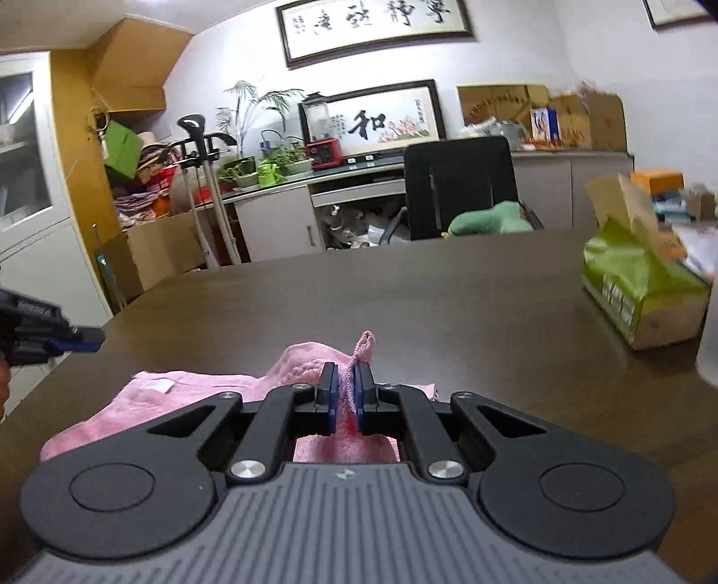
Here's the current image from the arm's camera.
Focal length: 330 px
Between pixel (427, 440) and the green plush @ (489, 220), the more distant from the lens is the green plush @ (489, 220).
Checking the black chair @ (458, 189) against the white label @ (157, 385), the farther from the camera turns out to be the black chair.
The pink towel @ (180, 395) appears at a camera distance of 269 millimeters.
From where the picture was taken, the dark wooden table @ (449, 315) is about 331 millimeters away.
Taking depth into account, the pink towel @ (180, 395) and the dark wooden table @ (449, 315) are 274 millimeters apart.
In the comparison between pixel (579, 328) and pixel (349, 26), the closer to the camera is pixel (579, 328).
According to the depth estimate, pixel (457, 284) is 386 millimeters from the camera.
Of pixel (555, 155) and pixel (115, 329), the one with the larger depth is pixel (555, 155).
